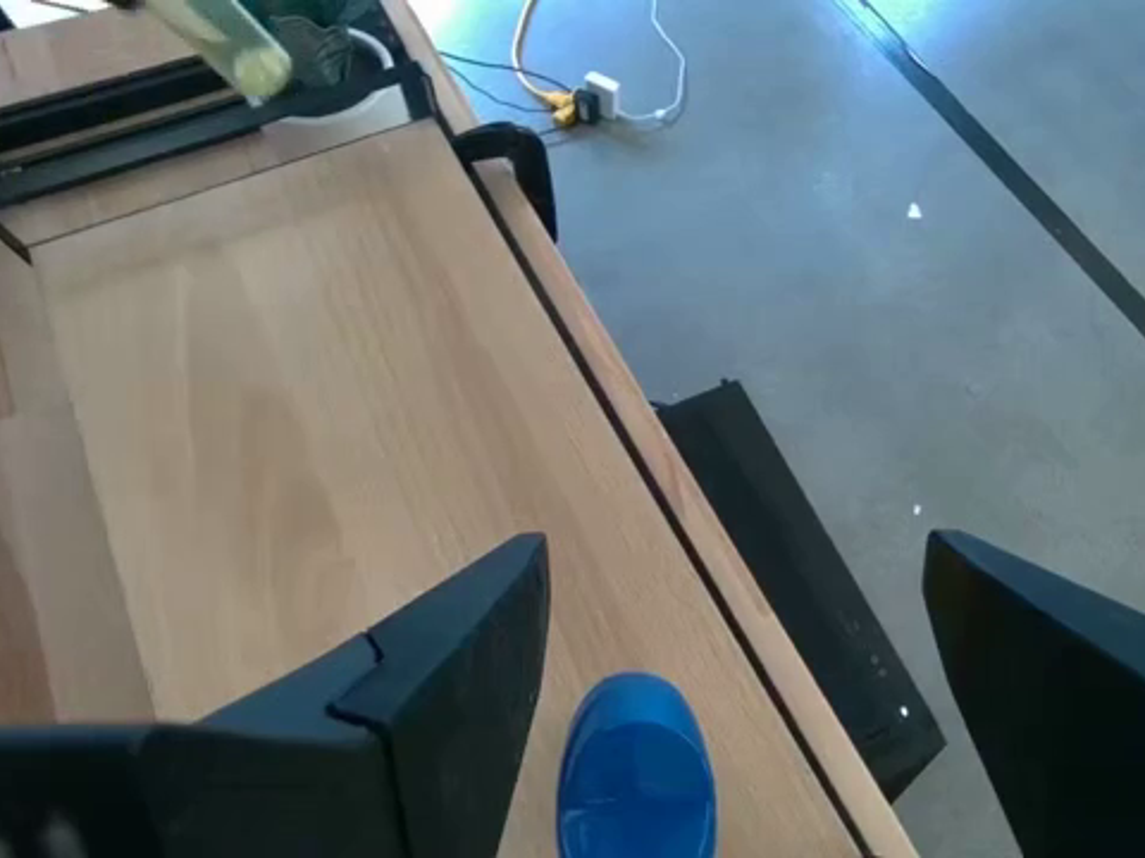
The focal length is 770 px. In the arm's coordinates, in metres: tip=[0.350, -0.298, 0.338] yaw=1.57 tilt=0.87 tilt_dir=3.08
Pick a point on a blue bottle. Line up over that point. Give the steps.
Blue bottle: at (630, 763)
Where the gripper would land: (687, 701)
Gap right in the image ≈ -0.015 m
Gap up in the image ≈ -0.017 m
Image right, in the arm's axes = (cos(yaw), sin(yaw)) = (cos(1.57), sin(1.57)) = (0.001, 1.000)
Image up, in the arm's axes = (-sin(yaw), cos(yaw)) = (-1.000, 0.001)
Move = gap right × image right + gap up × image up = -0.015 × (0.001, 1.000) + (-0.017) × (-1.000, 0.001) = (0.017, -0.015) m
Target = tip + move = (0.350, -0.298) + (0.017, -0.015) = (0.367, -0.313) m
Length of the move = √(0.017² + (-0.015)²) = 0.023 m
Already lined up (within 0.02 m)? 0.023 ≥ 0.02, so no
